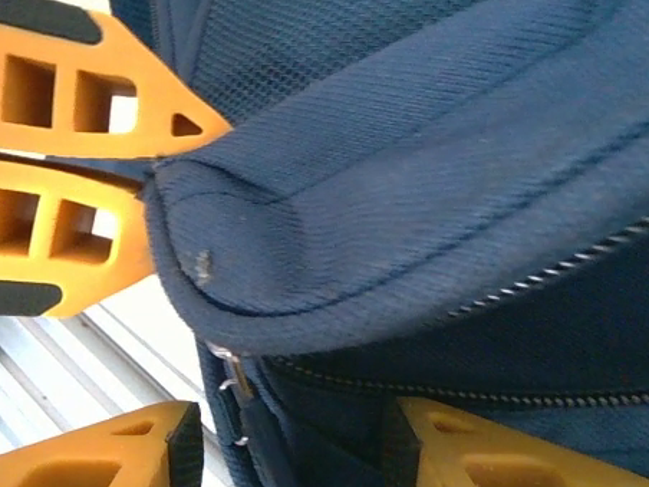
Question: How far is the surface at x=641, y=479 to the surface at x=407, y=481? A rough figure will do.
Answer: 3 cm.

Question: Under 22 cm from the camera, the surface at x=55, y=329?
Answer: No.

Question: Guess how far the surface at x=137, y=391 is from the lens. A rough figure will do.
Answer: 27 cm.

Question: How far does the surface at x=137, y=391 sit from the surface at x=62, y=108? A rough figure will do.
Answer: 21 cm.

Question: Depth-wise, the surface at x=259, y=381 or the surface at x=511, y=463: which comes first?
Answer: The surface at x=511, y=463.

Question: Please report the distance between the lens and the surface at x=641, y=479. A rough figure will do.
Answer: 7 cm.

